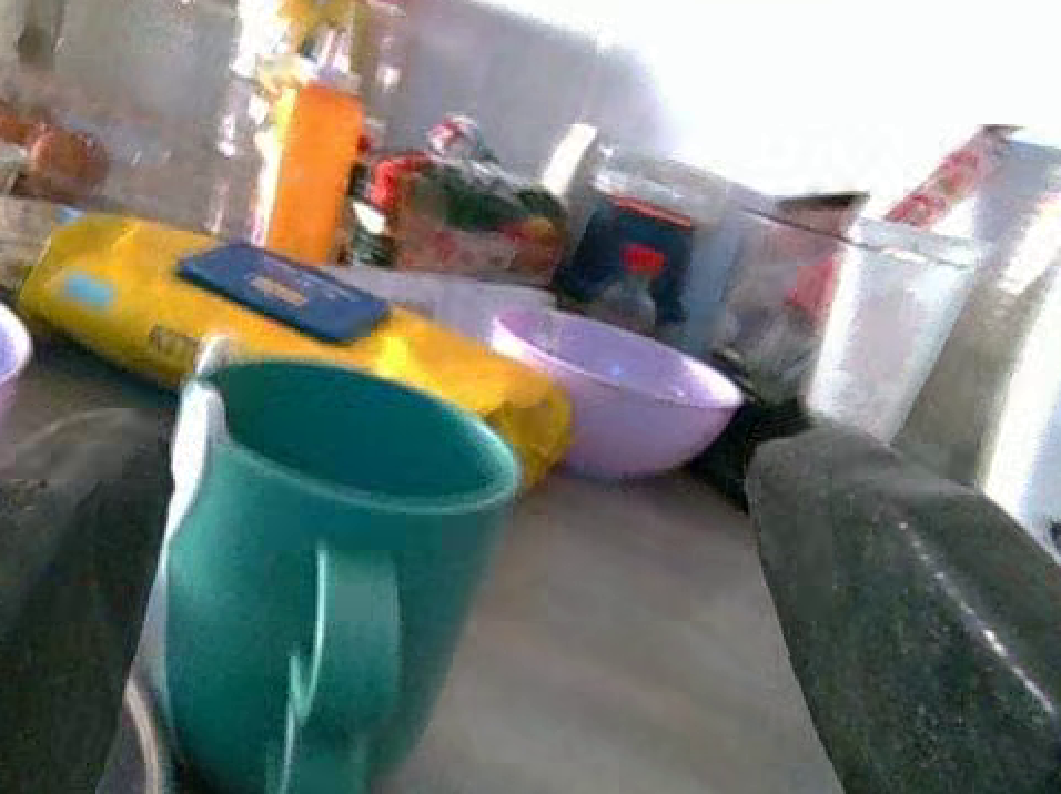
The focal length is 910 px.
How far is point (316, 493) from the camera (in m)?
0.175
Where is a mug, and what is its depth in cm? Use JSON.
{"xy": [340, 504], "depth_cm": 17.6}
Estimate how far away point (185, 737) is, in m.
0.207
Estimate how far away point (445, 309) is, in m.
0.547
